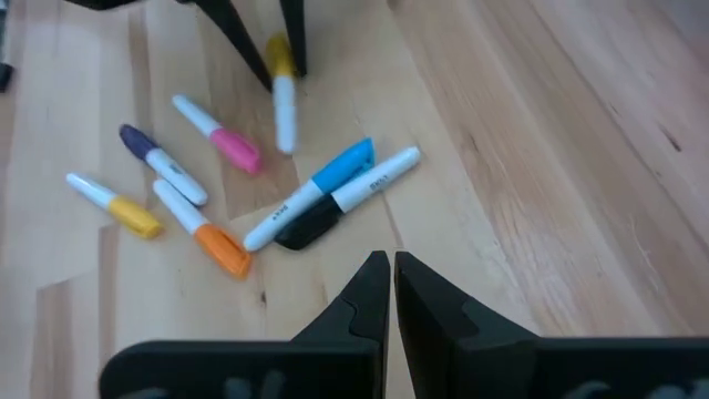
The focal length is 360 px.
Prompt: I need the approach-axis distance from the fingertips to the blue marker at 352,162. Use inches. Digits only.
Response: 3.6

Prompt: You're trying to reach the blue marker at 352,162. Move left or right?
Response: left

